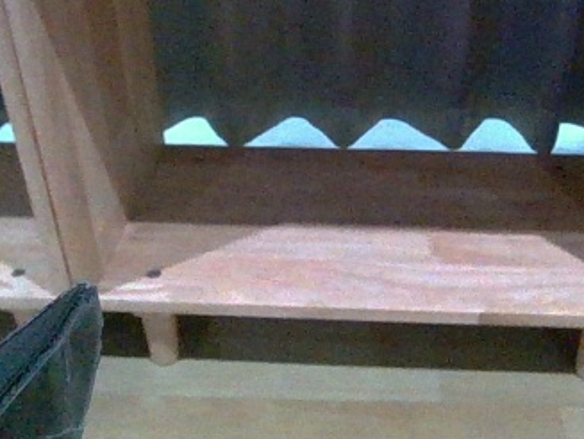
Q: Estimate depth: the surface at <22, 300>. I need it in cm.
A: 70.5
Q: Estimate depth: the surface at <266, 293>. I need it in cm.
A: 69.3
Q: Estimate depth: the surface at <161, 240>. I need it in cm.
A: 75.3
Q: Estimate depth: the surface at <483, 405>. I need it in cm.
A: 75.9
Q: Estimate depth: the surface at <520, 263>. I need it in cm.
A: 71.2
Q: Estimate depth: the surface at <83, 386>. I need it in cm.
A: 9.9
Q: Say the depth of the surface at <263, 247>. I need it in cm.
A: 74.5
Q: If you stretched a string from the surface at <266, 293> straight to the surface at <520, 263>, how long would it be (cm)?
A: 25.5
